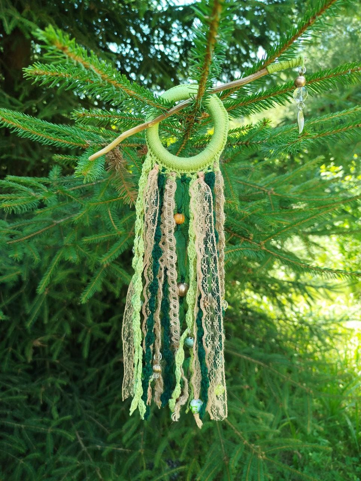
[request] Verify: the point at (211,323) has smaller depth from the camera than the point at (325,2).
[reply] no
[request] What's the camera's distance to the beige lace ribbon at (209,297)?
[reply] The beige lace ribbon at (209,297) sits about 50.8 cm away.
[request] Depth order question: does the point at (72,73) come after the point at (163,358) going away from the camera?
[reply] no
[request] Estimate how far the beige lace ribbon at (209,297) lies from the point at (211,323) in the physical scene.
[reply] Best guess: 2.6 cm.
